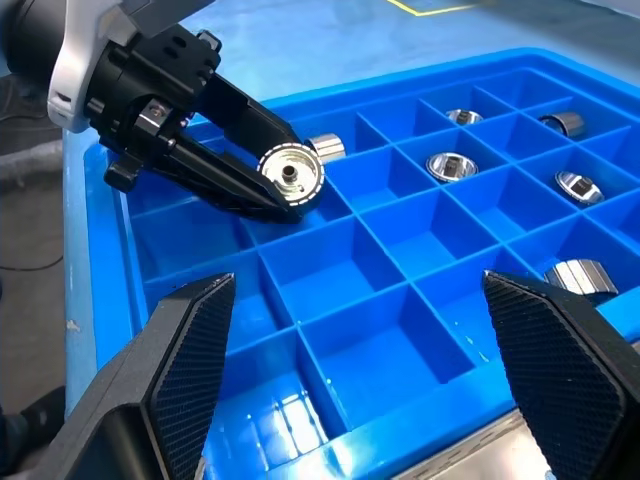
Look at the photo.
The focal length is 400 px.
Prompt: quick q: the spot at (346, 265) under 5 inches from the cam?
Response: nope

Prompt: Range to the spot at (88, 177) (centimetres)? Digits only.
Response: 22.0

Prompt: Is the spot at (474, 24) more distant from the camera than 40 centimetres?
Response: yep

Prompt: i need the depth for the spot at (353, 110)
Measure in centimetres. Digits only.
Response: 28.3

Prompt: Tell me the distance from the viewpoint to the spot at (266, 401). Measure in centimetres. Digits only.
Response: 17.9

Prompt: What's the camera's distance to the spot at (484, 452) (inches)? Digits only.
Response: 6.3

